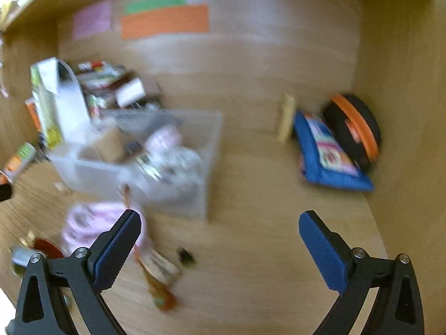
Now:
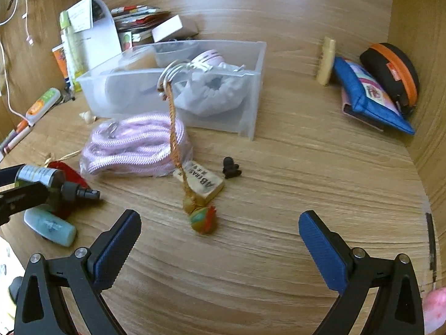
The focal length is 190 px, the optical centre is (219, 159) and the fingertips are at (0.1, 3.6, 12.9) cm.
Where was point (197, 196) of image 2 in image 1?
[158, 282]
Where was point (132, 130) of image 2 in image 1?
[101, 219]
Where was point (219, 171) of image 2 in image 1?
[176, 259]
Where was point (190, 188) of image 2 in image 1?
[152, 275]
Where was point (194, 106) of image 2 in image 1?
[153, 192]
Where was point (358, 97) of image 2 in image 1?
[313, 166]
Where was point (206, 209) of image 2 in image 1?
[166, 295]
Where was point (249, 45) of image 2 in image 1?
[205, 116]
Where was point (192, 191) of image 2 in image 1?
[153, 277]
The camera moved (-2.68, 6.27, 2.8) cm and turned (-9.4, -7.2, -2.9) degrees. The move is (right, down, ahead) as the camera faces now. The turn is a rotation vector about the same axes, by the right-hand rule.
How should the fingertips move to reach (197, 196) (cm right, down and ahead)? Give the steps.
Match in image 1: (158, 282)
Lens distortion: too large to triangulate
Depth by eye ≈ 14.3 cm
Right of the camera = (x - centre x) * depth / focal length = (197 - 219) * 14.3 / 190 = -1.7 cm
Down from the camera = (y - centre y) * depth / focal length = (196 - 159) * 14.3 / 190 = 2.8 cm
From the fingertips = (right, down, depth) - fingertips = (-1.7, 2.8, 14.3) - (0.1, 3.6, 12.9) = (-1.8, -0.8, 1.4) cm
Between the fingers? no
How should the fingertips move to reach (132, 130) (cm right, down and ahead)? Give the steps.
Match in image 1: (101, 219)
Lens distortion: too large to triangulate
Depth by eye ≈ 19.1 cm
Right of the camera ≈ -9.5 cm
Down from the camera ≈ -3.2 cm
From the fingertips = (right, down, depth) - fingertips = (-9.5, -3.2, 19.1) - (0.1, 3.6, 12.9) = (-9.6, -6.8, 6.2) cm
Between the fingers? no
